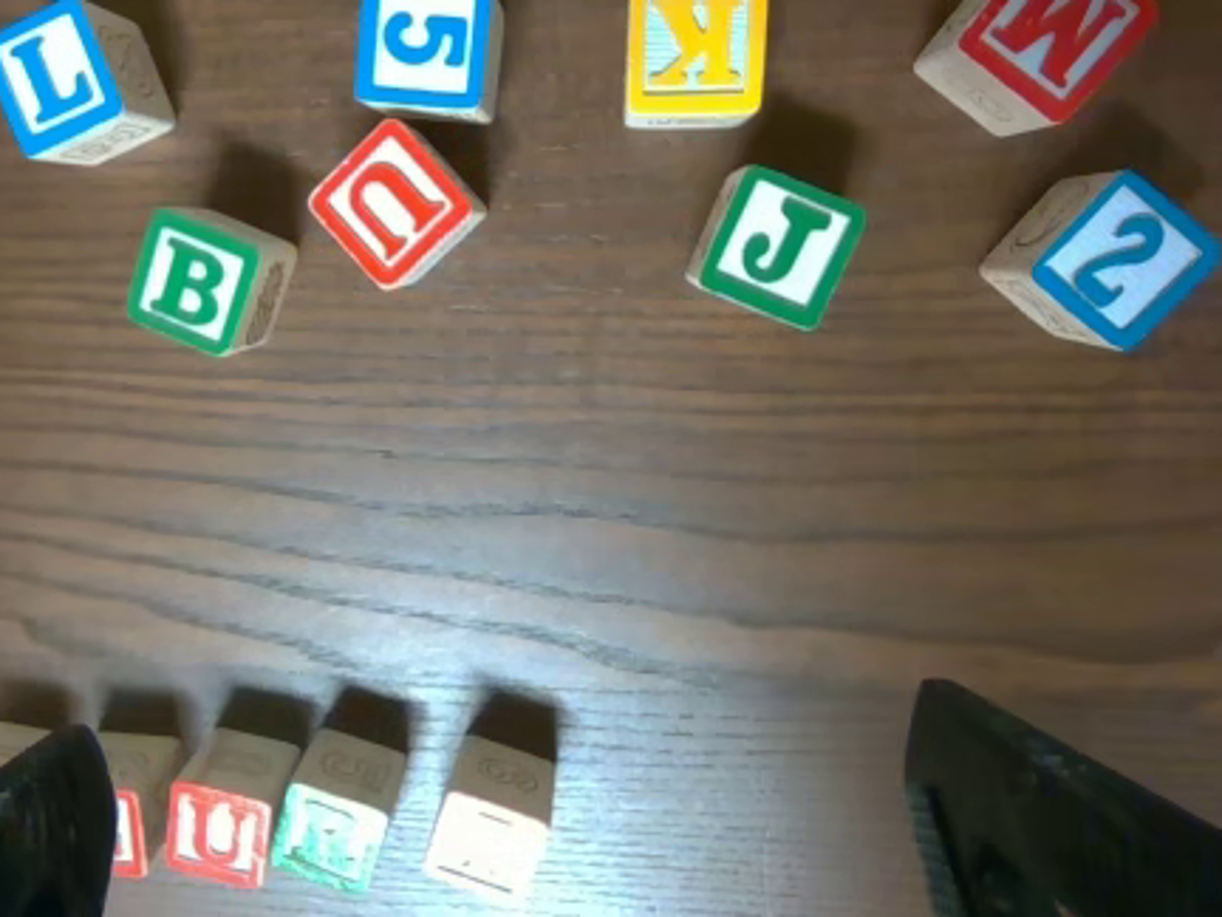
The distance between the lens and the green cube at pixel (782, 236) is 21.0 centimeters.
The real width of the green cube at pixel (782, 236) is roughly 3.3 centimeters.
